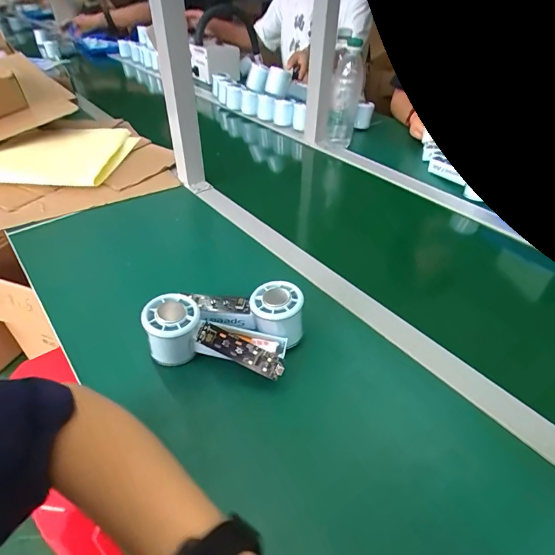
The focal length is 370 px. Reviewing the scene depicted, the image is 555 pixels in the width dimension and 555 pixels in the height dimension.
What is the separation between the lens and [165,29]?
1.843 ft

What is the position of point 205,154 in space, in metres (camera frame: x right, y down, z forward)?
(-0.143, -0.245, 0.727)

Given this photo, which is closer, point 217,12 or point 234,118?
point 234,118

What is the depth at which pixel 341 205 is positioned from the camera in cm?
98.8

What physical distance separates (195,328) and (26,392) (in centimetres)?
16.2

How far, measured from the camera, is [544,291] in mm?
674

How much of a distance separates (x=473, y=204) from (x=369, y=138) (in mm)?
360

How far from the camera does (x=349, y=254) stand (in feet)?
3.573

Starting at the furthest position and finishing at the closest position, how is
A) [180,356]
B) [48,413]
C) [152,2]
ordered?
[152,2] → [180,356] → [48,413]

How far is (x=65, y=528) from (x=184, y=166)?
594 millimetres

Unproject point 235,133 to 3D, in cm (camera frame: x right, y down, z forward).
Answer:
(-12.5, -42.7, 108.5)

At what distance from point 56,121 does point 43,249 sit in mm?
354

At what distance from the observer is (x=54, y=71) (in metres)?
1.023

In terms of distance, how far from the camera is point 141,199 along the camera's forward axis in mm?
662

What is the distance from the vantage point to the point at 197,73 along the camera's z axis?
133.0 centimetres

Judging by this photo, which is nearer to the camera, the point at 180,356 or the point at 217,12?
the point at 180,356

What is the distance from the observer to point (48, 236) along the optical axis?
2.055 ft

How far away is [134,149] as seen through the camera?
81.0cm

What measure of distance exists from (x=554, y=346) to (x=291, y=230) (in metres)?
0.773

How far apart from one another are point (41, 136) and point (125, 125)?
0.182 metres

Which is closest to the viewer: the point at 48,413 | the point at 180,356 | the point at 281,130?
the point at 48,413

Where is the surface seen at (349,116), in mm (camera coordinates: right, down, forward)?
(167, -371, 842)

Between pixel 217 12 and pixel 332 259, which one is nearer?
pixel 332 259
